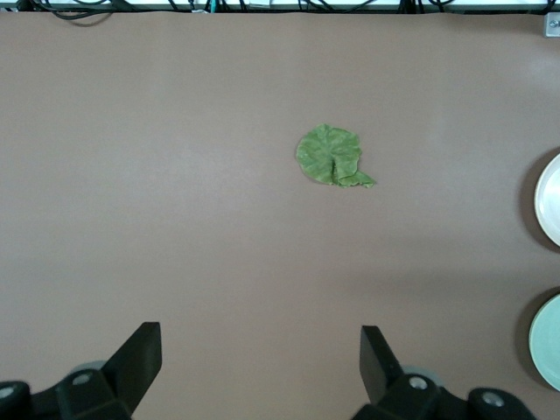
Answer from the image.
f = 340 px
[request] Need depth of the point at (187, 406) from the camera. Tell me briefly.
[reply] 645 mm, roughly.
[request] i need the depth for the point at (311, 204)
Answer in a sentence.
[reply] The camera is 626 mm from the point at (311, 204).
[request] Estimate the distance from the camera to the point at (33, 111). Answer in a sentence.
[reply] It's 656 mm away.
[request] Which object has the greater depth, the point at (171, 377) or the point at (29, 397)? Answer in a sentence.
[reply] I'd go with the point at (171, 377).
[request] what depth is the point at (374, 148) at
Tell me briefly.
[reply] About 618 mm.
[request] What is the direct line distance between the point at (407, 151) and the point at (33, 111)? Answer in a sentence.
[reply] That's roughly 719 mm.
